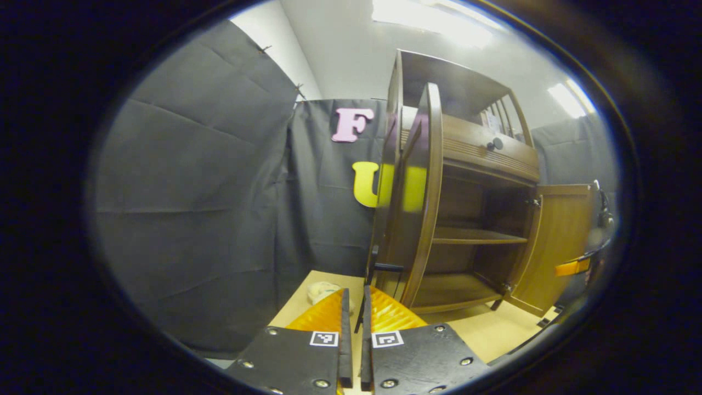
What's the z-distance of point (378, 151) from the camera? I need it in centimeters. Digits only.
114.5
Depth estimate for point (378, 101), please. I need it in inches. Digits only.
46.8
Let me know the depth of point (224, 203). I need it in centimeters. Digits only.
67.4
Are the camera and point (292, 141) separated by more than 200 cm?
no
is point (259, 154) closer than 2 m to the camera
yes
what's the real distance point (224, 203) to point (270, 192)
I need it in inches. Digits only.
14.9
